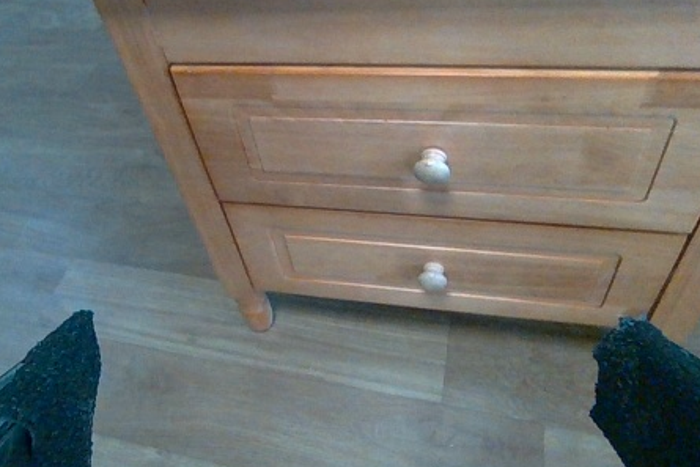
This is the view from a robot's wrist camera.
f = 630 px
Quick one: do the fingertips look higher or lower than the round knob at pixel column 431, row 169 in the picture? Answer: In the picture, the fingertips appear lower than the round knob at pixel column 431, row 169.
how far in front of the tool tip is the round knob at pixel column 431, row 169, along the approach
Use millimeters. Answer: Close to 307mm.
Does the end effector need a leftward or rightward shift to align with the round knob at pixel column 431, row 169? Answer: Right.
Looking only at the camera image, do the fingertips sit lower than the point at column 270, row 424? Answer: No.
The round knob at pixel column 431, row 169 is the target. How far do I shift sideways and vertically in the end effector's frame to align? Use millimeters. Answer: It's 88mm right and 133mm down.
